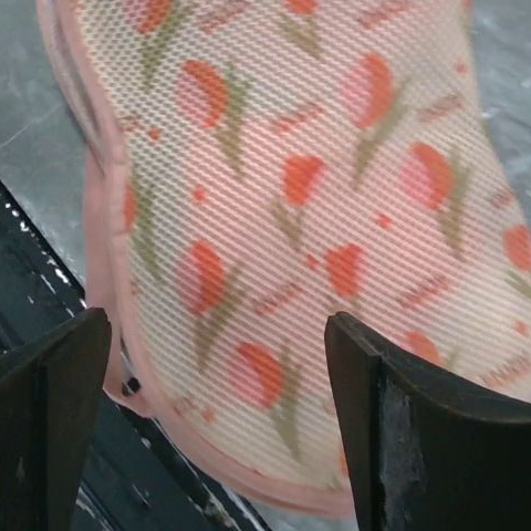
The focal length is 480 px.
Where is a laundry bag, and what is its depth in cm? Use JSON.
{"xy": [300, 198], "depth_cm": 19.9}
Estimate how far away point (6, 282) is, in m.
0.247
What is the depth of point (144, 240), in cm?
20.2
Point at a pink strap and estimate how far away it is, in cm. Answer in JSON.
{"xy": [101, 281], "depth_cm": 23.0}
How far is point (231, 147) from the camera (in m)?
0.196
